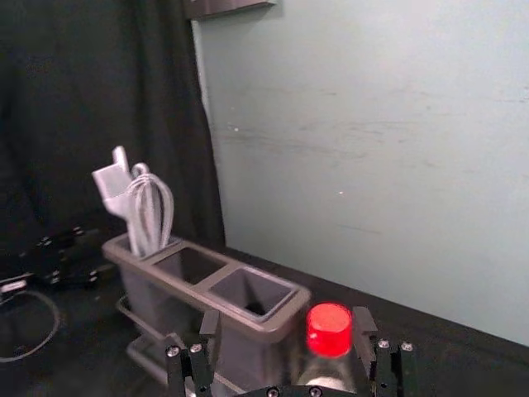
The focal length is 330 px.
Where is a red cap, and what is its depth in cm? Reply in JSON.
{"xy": [329, 320], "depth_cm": 22.2}
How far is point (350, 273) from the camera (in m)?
0.881
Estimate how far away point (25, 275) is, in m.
0.400
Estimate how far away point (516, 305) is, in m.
0.672
